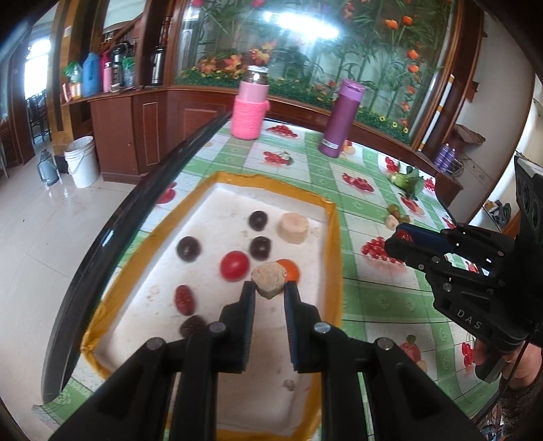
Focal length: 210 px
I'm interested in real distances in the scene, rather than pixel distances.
The estimated distance from the spot at (301, 118) to the spot at (211, 341) is 133.5 centimeters.
The segment joining the spot at (341, 291) and the spot at (126, 299) has a length of 20.3 centimeters.
The 3D distance between the spot at (188, 284) and the spot at (206, 350) comes to 15.2 centimeters.
Seen from the camera, of the spot at (126, 299) and the spot at (188, 284) the further one is the spot at (188, 284).
In camera coordinates, the spot at (341, 291) has a depth of 17.7 centimeters.
From the viewpoint of this photo, the spot at (211, 341) is 6.7 centimeters away.
Comparing the spot at (185, 319) with the spot at (301, 118), the object at greater depth is the spot at (301, 118).
